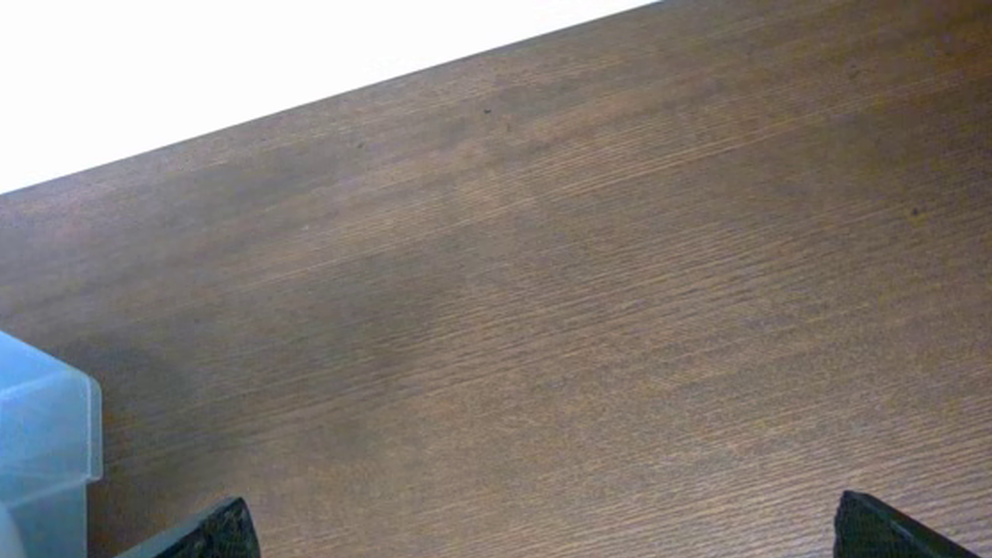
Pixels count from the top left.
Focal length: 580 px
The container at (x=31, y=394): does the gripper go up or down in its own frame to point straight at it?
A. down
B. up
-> A. down
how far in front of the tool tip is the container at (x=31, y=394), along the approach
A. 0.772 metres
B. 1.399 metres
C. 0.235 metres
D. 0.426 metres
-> C. 0.235 metres
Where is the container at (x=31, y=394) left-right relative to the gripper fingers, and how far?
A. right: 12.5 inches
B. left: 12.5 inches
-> B. left: 12.5 inches
